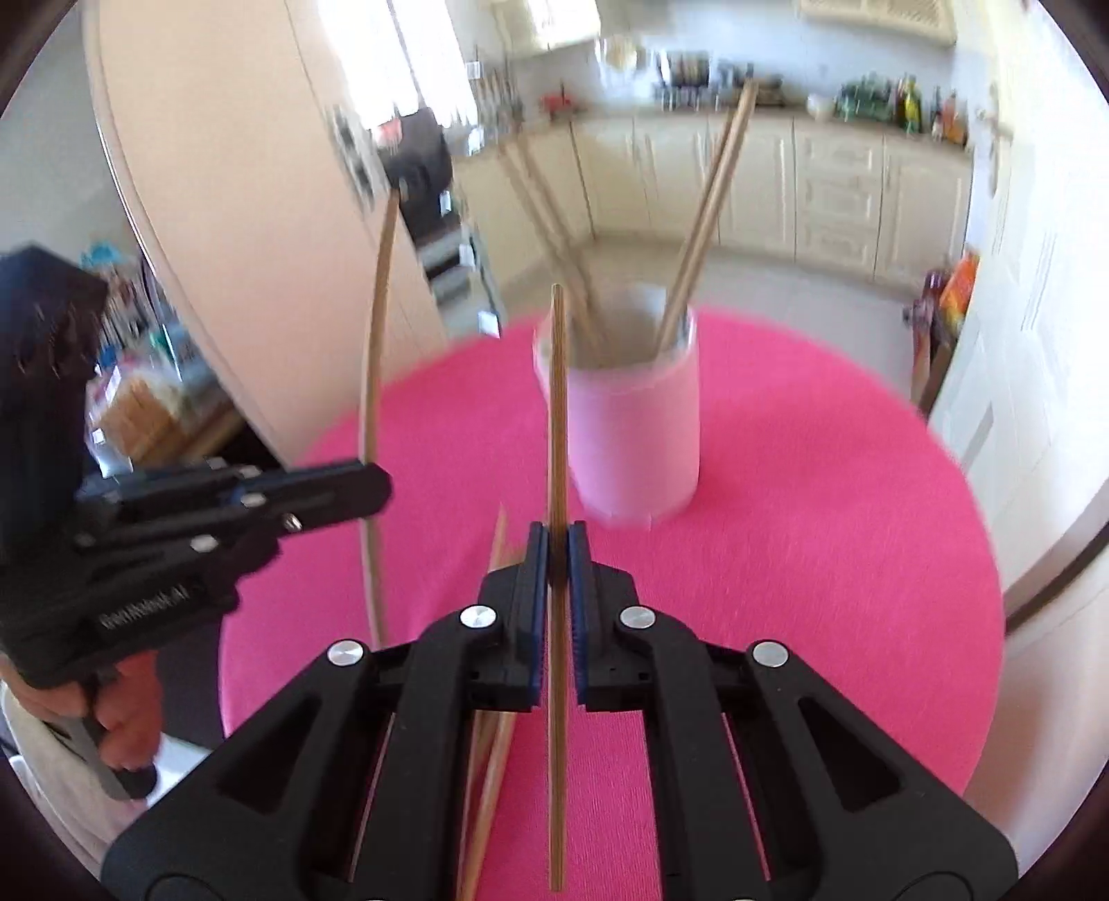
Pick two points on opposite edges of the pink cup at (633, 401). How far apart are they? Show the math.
Physical span ≈ 13.2 cm
Edges: (633, 285), (633, 523)
Apparent span = 523 - 285 = 238 px
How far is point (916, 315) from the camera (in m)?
0.925
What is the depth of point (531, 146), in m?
1.779
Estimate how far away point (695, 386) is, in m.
0.191
